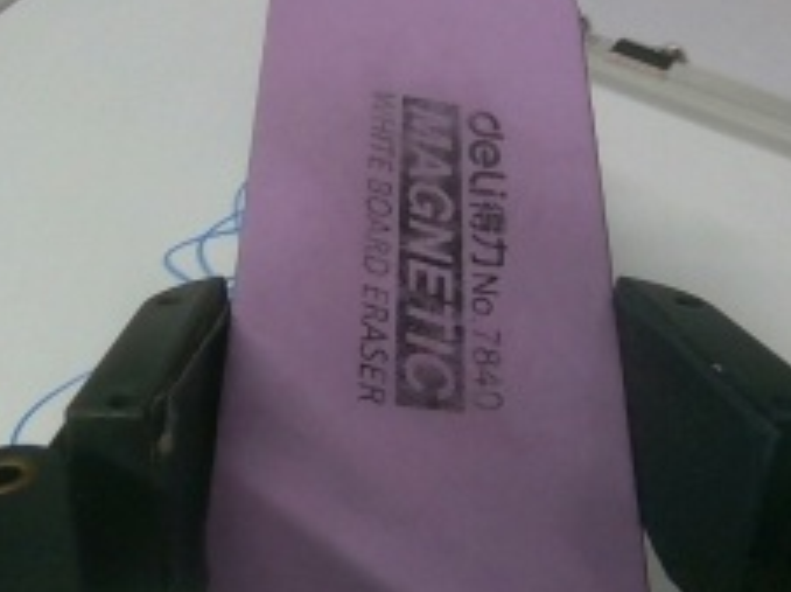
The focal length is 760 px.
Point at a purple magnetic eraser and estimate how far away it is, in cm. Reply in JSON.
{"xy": [428, 572], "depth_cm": 7.5}
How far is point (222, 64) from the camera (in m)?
0.264
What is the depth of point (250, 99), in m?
0.251
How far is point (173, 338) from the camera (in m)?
0.079
